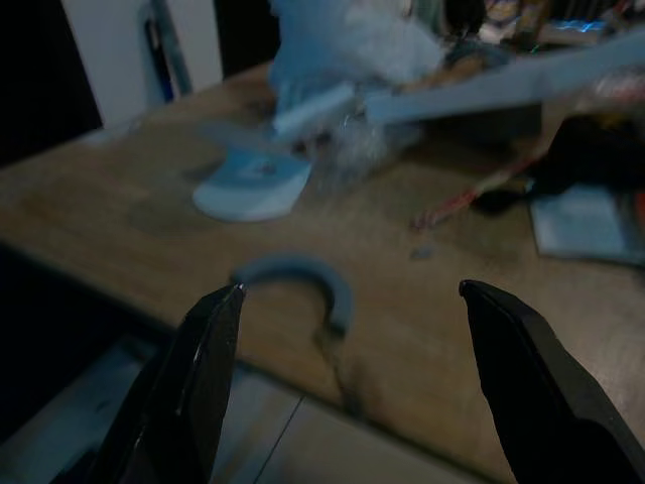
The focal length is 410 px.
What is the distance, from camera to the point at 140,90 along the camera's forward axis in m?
0.732

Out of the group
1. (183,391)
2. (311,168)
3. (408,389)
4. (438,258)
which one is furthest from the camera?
(311,168)

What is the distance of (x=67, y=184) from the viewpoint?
11.85 inches

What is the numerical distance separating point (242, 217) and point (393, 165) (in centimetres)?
12.6

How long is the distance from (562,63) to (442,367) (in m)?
0.201

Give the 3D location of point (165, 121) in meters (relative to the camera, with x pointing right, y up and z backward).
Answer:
(-0.150, 0.111, -0.391)

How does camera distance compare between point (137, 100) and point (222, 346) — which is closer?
point (222, 346)

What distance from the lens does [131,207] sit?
279mm

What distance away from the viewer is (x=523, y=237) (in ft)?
0.824

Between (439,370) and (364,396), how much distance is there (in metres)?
0.036

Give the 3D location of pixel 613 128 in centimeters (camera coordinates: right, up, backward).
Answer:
(20.7, 7.8, -29.3)

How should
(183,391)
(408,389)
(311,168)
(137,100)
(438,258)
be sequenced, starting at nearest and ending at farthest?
(183,391)
(408,389)
(438,258)
(311,168)
(137,100)

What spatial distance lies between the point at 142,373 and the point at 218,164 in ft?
0.859

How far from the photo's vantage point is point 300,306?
0.210 metres

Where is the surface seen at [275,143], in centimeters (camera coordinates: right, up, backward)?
(-3.7, 7.3, -32.0)

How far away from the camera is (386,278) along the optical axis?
0.735 feet

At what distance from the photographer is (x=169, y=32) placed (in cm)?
71.4

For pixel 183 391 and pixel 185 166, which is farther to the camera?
pixel 185 166

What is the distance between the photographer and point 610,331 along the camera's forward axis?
195 mm

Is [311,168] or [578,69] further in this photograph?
[311,168]

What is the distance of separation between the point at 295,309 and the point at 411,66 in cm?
24.0

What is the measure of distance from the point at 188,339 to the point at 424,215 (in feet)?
0.712

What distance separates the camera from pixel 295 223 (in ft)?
0.869
